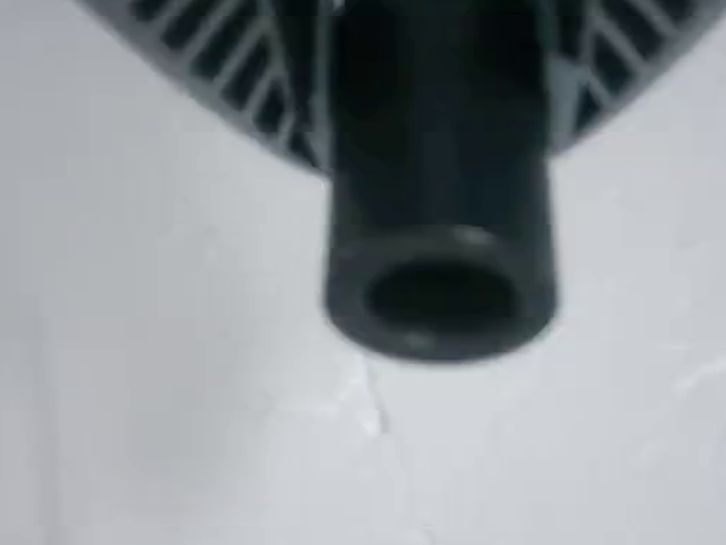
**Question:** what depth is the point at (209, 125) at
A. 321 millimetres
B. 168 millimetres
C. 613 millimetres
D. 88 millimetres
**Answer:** B

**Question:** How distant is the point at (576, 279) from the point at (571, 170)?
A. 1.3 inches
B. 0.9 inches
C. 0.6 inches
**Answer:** A

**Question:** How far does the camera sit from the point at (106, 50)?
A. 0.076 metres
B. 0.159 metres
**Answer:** B

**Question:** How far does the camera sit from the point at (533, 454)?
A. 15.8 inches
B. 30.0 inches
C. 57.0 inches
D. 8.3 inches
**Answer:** D

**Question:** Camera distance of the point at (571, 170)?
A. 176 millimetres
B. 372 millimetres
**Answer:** A

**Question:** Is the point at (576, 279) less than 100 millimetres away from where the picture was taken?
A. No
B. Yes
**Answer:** A

